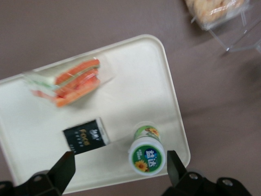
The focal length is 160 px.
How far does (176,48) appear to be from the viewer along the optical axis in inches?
11.22

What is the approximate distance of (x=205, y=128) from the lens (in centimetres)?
29.9

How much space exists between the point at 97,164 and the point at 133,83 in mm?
187

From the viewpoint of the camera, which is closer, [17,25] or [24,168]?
[17,25]

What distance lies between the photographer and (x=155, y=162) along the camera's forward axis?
22.8 cm

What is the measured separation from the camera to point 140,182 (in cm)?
32.5

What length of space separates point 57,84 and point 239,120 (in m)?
0.318

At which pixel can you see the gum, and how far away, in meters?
(147, 155), 0.228 meters

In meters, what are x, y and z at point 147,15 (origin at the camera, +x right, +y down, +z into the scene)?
(0.027, -0.149, 0.283)

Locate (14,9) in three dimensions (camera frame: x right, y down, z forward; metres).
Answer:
(-0.231, -0.174, 0.306)

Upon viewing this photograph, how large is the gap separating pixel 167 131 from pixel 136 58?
153mm

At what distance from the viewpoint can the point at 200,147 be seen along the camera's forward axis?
1.001 feet

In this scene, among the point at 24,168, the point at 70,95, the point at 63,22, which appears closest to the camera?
the point at 70,95

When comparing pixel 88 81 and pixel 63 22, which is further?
pixel 63 22

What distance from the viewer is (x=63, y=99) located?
22.0 cm

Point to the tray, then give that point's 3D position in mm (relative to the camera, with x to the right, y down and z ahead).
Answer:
(134, 77), at (5, -39, 299)

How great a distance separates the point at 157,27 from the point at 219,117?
20.4 centimetres

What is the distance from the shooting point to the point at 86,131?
0.295 m

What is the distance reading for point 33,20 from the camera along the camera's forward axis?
305mm
